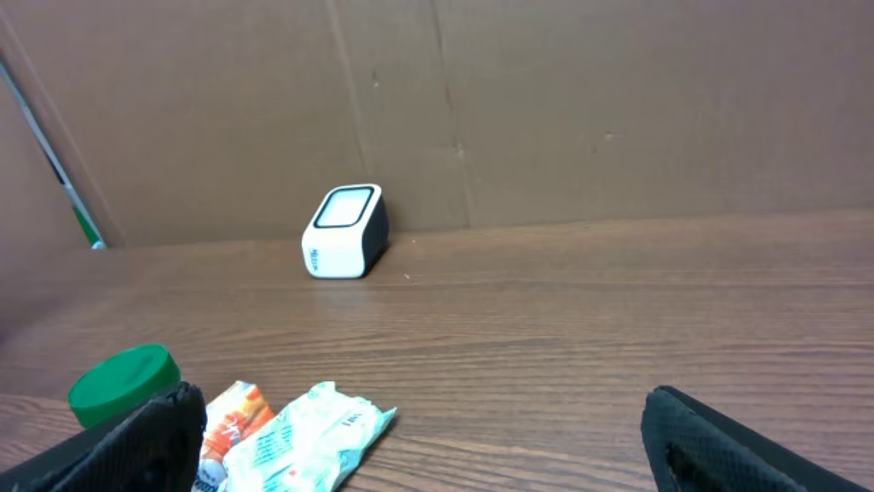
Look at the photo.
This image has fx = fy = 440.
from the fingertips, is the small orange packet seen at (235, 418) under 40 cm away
yep
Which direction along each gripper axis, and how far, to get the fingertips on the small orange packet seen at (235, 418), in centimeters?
left: 14.0 cm, down: 17.0 cm and forward: 15.8 cm
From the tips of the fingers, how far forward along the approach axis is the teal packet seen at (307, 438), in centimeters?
15.3 cm
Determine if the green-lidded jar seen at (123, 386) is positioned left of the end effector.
yep
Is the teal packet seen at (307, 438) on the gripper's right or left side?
left
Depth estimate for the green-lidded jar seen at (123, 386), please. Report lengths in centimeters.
30.5 cm
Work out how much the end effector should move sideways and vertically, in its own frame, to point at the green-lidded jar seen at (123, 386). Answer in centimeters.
left: 21.7 cm and down: 14.6 cm
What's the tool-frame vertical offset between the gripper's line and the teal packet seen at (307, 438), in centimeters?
down: 18.2 cm
